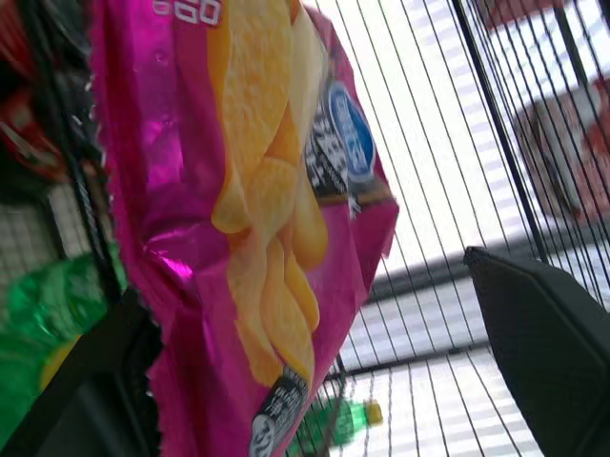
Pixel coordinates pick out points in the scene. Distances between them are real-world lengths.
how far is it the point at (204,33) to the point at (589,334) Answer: 8.6cm.
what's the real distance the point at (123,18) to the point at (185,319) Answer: 5.4cm.
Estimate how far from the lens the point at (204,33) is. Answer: 7.1cm.
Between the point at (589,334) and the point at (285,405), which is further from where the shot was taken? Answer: The point at (285,405).
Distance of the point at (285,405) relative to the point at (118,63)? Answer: 8.2cm.
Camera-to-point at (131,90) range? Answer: 6.6cm.
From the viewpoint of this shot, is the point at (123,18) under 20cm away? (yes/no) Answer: Yes.
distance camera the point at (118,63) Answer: 6.6cm.
